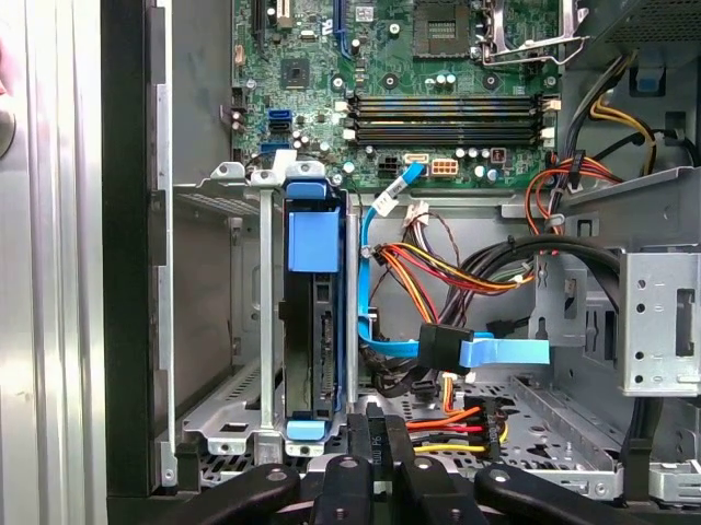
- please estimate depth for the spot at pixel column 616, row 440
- 232 mm
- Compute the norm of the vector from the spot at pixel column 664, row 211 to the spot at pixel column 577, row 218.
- 125 mm
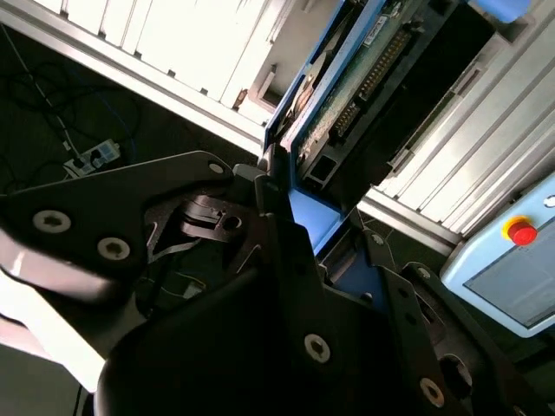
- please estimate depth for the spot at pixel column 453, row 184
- 449 mm
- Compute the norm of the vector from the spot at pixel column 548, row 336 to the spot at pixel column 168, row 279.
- 1957 mm
